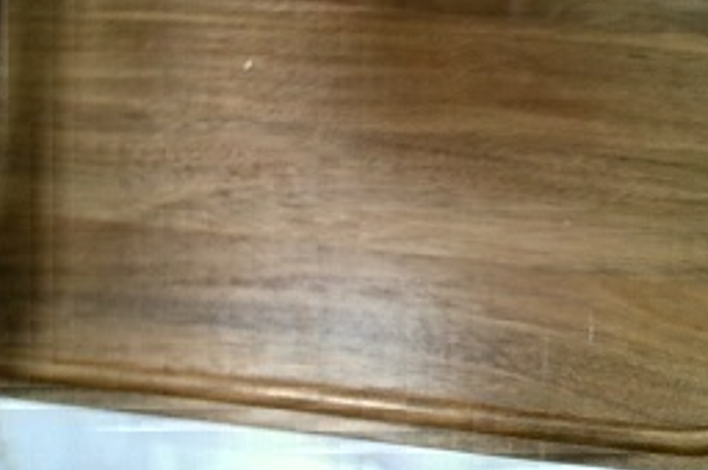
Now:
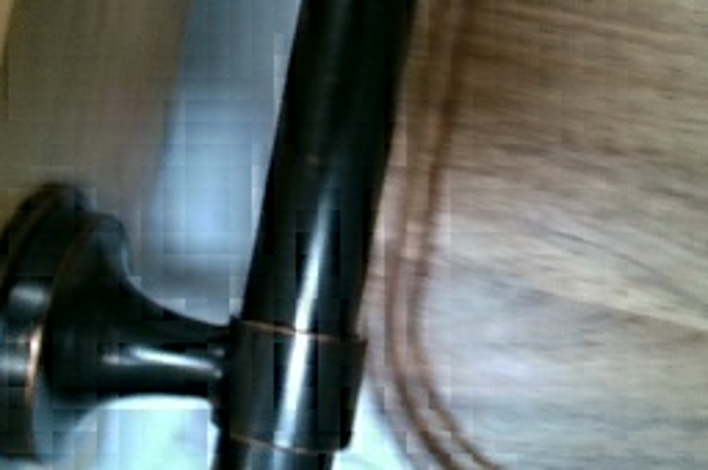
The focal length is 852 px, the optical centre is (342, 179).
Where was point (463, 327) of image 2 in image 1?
out of view
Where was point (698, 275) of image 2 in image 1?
out of view
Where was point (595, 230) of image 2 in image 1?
out of view
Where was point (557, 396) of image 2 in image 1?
out of view
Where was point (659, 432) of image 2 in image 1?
out of view
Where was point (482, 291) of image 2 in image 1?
out of view
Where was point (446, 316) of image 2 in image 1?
out of view
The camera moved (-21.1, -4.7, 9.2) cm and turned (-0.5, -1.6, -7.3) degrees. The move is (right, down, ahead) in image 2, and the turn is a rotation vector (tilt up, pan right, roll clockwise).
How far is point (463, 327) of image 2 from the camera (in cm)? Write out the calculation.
In image 1: out of view, so can't triangulate
Depth by eye ≈ 21.9 cm
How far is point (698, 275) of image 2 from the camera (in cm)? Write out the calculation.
In image 1: out of view, so can't triangulate
Depth by eye ≈ 21.7 cm
